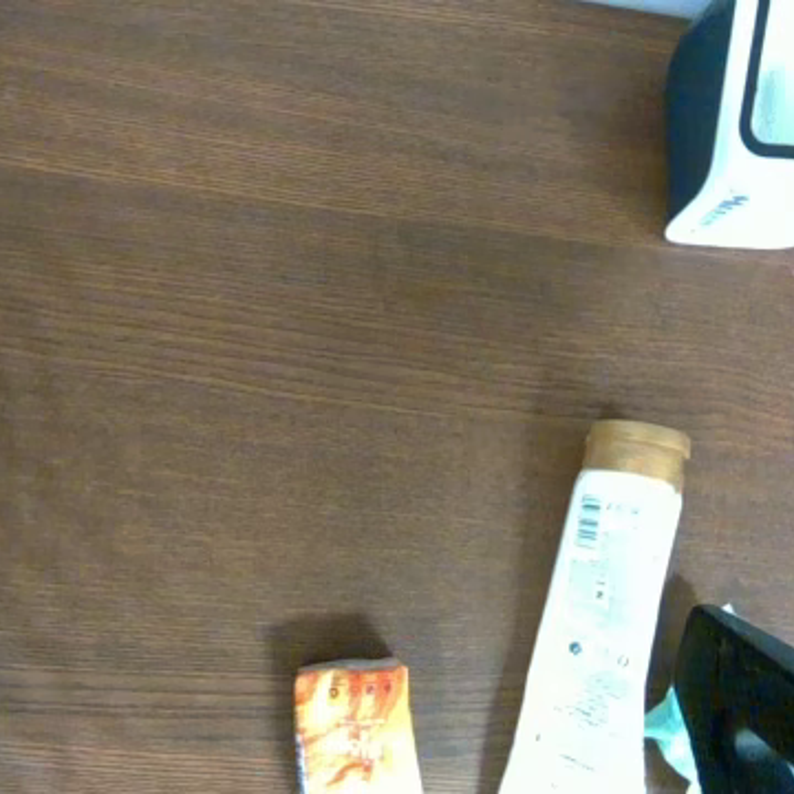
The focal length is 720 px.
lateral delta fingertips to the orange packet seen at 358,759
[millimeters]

Estimate: 14 millimeters right.

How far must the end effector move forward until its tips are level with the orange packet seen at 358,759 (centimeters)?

15.0 centimeters in the pointing direction.

